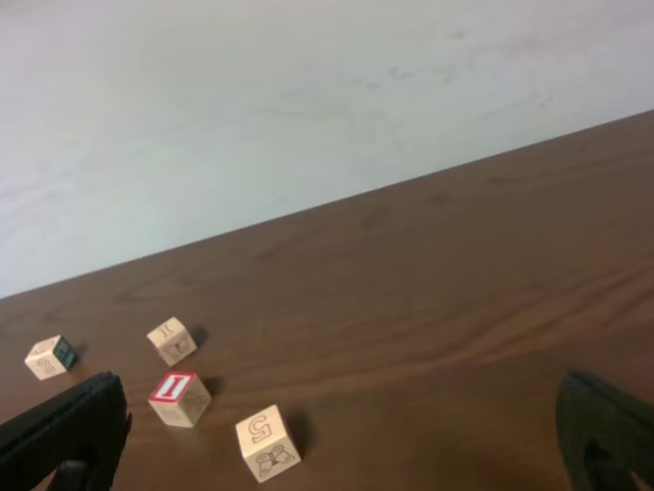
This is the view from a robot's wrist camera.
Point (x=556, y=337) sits 31.6 cm from the camera.
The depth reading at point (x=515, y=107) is 58.8 cm.
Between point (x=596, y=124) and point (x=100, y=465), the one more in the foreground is point (x=100, y=465).
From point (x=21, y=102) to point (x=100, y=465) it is 66.7 cm.
